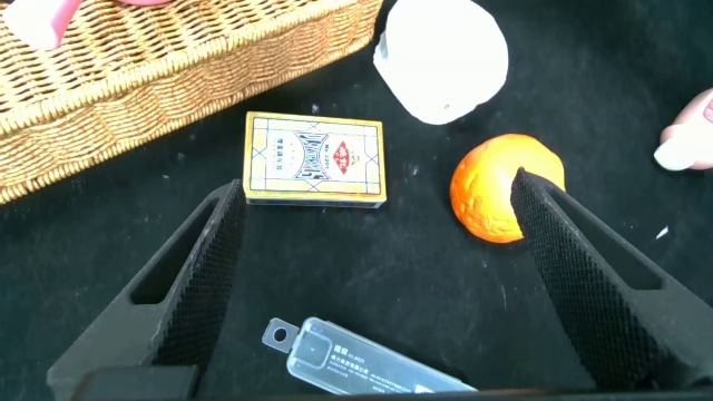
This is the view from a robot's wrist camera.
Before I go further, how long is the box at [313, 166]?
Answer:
95 mm
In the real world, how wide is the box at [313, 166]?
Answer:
63 mm
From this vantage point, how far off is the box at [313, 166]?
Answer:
243 mm
